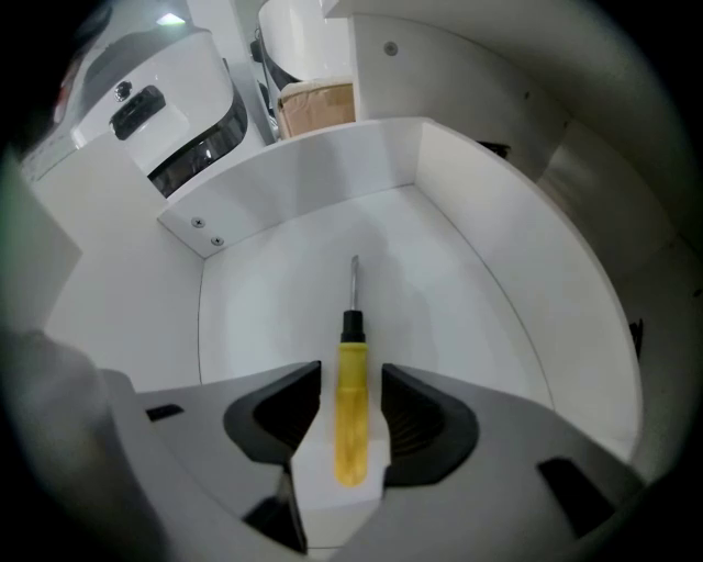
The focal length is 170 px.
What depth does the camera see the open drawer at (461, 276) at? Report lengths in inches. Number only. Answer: 5.2
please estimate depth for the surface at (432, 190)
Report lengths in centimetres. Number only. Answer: 16.5
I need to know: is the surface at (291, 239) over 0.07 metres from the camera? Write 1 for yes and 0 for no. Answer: 1
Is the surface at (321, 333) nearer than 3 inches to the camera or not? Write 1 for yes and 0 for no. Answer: 0
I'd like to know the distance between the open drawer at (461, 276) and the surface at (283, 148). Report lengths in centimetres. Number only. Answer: 19.2
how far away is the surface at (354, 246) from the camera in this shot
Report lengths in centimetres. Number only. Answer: 15.3
